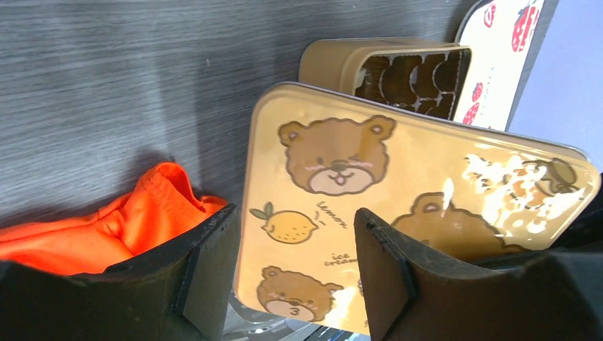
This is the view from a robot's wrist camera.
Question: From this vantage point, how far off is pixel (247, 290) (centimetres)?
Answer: 23.0 cm.

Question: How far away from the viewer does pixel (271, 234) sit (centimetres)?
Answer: 19.9 cm.

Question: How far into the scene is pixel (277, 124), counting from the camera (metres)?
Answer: 0.160 m.

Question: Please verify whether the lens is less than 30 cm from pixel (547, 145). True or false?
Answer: True.

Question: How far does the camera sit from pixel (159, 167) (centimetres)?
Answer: 18.6 cm.

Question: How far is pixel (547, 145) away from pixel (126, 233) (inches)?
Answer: 9.4 in.

